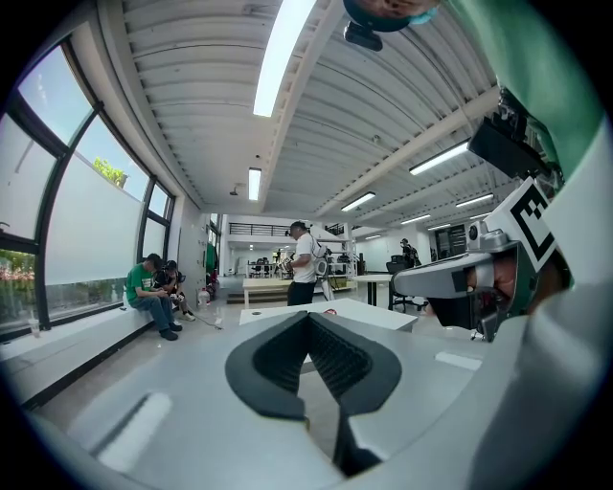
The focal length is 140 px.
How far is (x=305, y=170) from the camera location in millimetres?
2667

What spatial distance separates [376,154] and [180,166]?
11.895 ft

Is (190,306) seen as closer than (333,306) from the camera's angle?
No

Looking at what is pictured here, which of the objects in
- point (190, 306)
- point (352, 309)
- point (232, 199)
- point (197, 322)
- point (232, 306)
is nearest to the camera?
point (352, 309)

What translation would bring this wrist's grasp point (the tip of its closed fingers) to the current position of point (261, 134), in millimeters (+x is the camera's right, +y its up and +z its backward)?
(-647, 1613, -1620)

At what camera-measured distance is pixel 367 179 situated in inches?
107.50

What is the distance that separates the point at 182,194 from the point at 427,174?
550.9 cm

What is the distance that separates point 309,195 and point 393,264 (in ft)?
8.668

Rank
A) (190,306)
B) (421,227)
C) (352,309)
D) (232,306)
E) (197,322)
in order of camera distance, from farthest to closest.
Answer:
(421,227), (232,306), (190,306), (197,322), (352,309)

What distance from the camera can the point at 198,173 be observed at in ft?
7.893

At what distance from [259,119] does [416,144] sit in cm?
230.0

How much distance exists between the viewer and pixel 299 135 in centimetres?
179.9

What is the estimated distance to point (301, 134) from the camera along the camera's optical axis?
1777 millimetres

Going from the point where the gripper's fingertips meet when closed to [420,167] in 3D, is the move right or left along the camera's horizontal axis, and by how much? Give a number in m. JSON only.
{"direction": "right", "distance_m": 1.804}

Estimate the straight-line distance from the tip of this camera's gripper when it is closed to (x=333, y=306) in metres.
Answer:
0.885

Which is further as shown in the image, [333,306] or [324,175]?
[324,175]

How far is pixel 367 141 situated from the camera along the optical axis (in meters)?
1.855

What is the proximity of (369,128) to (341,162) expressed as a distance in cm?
83.5

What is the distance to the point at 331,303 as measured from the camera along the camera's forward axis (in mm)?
957

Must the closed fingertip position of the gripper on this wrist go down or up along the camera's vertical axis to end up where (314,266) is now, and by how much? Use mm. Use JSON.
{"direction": "down", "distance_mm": 220}

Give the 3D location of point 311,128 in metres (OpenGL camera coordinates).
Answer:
(0.082, 1.581, -1.682)

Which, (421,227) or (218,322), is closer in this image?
(218,322)

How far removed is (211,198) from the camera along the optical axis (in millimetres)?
3543

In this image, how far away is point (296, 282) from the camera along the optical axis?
5.545 ft

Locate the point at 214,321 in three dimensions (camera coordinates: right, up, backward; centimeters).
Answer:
(-161.0, -137.0, -211.0)

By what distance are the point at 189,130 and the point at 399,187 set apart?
14.447ft

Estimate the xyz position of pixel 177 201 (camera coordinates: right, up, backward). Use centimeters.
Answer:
(-291.8, 95.7, -258.9)
